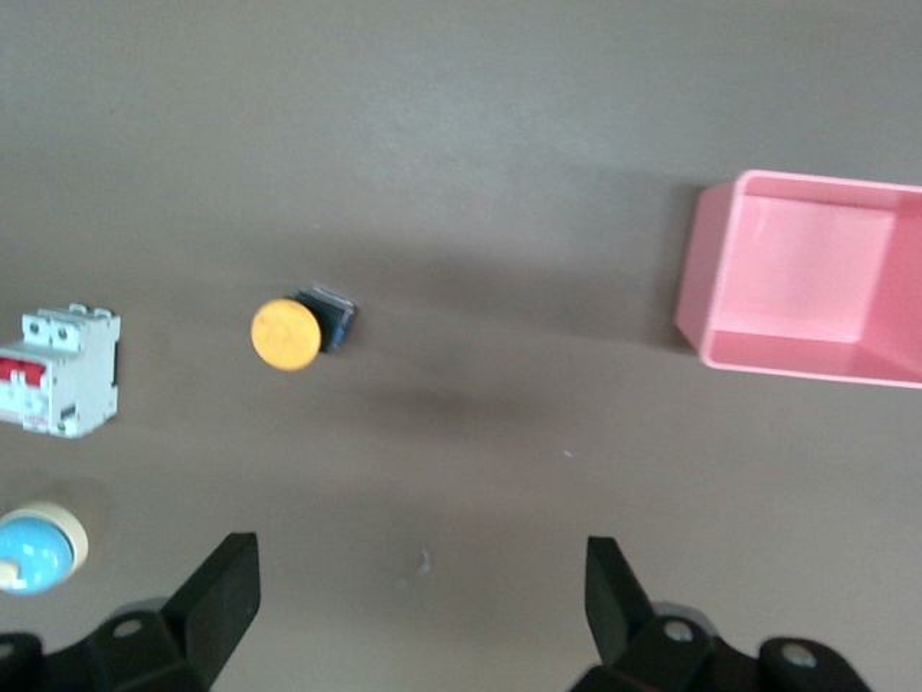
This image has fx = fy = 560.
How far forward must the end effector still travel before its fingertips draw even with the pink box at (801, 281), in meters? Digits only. 0.218
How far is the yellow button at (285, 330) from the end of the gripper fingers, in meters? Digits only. 0.182
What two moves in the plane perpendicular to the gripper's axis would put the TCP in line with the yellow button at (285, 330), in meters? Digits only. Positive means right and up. (-0.086, 0.052)
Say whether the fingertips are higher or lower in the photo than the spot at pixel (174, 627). higher
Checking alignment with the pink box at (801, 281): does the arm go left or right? right
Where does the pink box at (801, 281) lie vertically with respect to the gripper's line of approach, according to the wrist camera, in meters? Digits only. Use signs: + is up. 0.080
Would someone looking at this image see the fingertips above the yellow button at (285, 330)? no
